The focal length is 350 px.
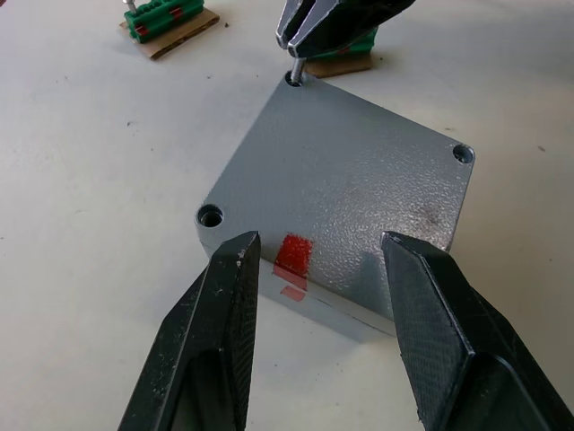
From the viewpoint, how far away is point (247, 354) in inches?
2.91

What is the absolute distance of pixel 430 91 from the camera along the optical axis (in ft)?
0.687

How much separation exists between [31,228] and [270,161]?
11.3 centimetres

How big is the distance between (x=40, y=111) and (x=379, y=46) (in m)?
0.194

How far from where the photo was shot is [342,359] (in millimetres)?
142

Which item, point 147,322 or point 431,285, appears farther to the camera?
point 147,322

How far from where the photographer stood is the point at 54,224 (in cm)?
15.3

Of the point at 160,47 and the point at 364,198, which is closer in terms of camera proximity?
the point at 364,198

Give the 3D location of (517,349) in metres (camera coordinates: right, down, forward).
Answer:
(0.038, 0.022, 0.058)

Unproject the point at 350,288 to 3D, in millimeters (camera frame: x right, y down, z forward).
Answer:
(18, 22, 102)

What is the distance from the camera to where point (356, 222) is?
11.1cm

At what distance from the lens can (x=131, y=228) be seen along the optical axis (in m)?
0.156

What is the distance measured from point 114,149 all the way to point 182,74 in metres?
0.058

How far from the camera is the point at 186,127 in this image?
0.181m

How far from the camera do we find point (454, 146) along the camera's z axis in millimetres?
126

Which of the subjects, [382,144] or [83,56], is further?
[83,56]

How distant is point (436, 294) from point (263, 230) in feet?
0.179

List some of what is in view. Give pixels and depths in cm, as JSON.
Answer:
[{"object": "lid", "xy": [350, 180], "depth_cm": 11.6}, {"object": "small screw", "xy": [295, 73], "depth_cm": 12.6}]
